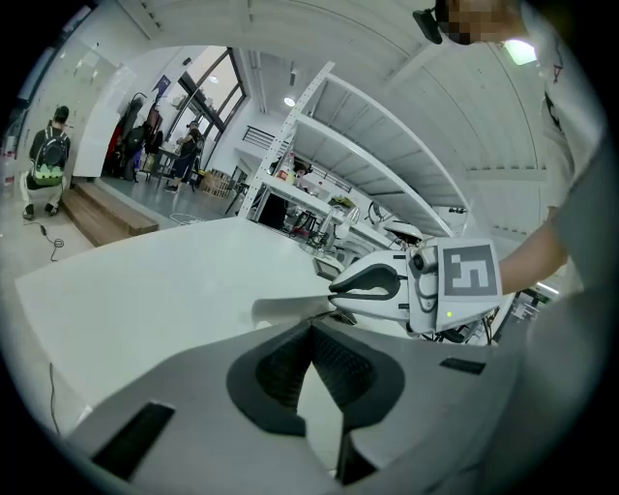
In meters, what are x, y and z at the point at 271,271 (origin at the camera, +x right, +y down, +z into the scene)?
(-0.080, 0.059, 0.318)

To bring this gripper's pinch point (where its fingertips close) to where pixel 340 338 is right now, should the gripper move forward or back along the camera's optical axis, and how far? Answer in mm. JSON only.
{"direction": "back", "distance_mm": 35}

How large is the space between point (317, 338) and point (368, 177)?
4.154 feet

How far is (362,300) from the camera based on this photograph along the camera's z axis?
0.16m

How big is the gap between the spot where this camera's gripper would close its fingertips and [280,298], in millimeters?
141

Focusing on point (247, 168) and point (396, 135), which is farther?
point (247, 168)

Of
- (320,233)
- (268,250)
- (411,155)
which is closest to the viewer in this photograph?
(268,250)

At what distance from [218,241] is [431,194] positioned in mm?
2121

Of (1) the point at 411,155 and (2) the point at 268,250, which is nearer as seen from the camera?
(2) the point at 268,250

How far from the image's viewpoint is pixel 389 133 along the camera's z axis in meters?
0.94

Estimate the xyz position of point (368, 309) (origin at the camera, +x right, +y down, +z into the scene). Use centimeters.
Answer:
(7.3, 7.6, 15.5)

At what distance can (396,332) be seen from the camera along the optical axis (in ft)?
0.91

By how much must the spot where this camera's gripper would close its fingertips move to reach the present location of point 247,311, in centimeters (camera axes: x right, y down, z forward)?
(-8.5, 3.3, 5.9)

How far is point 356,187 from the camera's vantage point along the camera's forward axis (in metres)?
1.40

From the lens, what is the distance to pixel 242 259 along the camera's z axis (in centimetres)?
30.2

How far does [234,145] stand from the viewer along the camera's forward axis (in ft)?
16.28

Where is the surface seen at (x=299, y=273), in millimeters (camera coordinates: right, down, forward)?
(-21, 75, 384)

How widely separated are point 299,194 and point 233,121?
6.68 meters

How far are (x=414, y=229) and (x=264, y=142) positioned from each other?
6587mm

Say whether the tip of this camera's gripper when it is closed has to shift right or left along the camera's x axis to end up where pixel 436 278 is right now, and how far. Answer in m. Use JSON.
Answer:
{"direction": "right", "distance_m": 0.134}

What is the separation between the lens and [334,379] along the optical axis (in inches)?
2.80

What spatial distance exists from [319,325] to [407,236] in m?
1.30

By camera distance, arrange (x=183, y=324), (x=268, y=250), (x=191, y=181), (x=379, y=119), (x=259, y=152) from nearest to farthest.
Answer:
(x=183, y=324)
(x=268, y=250)
(x=379, y=119)
(x=191, y=181)
(x=259, y=152)

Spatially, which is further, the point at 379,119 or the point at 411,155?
the point at 411,155

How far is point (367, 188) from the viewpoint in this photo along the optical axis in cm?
131.1

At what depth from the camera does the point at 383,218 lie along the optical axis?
5.388ft

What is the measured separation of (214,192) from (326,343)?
5560mm
